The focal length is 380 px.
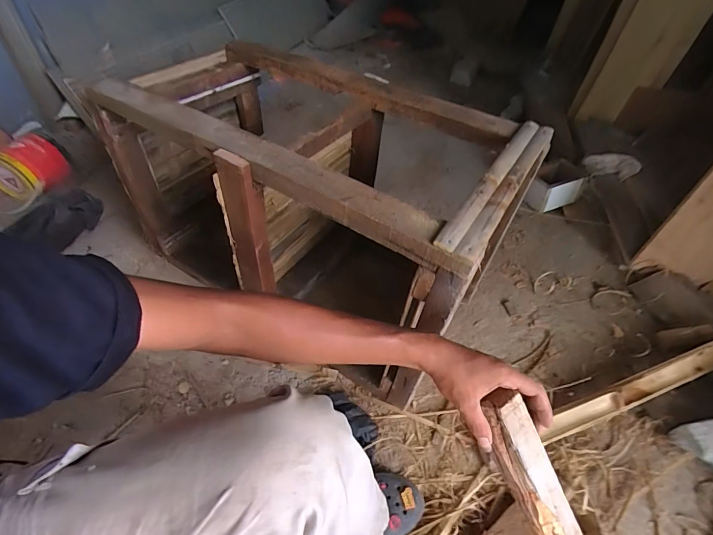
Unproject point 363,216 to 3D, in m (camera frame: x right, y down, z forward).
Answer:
(0.010, -0.068, 0.505)

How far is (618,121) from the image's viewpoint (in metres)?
1.593

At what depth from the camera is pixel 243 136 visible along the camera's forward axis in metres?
0.604

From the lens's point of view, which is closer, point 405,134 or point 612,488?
point 612,488

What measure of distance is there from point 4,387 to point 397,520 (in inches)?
23.58

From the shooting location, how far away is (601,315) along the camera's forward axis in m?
0.995

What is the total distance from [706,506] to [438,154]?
114.4 centimetres

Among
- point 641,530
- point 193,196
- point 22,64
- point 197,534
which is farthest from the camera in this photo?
point 22,64

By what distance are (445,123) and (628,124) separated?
132.8 cm

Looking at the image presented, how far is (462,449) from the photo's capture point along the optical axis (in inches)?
29.19

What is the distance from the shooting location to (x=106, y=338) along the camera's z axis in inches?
11.23

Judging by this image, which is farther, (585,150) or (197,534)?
(585,150)

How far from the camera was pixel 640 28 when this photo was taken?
1.415 m

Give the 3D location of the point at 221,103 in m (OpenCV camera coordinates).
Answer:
(-0.362, -0.439, 1.021)

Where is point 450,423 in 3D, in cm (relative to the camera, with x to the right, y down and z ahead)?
(19.2, 31.6, 77.4)

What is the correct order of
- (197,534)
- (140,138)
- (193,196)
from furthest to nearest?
(193,196) > (140,138) > (197,534)

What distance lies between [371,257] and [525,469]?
0.650 meters

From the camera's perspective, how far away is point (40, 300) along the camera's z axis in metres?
0.251

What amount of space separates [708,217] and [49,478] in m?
1.317

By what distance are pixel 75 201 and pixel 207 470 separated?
1.118m

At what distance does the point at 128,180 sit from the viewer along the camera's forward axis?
0.887 m

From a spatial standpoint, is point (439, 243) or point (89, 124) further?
point (89, 124)

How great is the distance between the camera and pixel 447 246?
0.467m
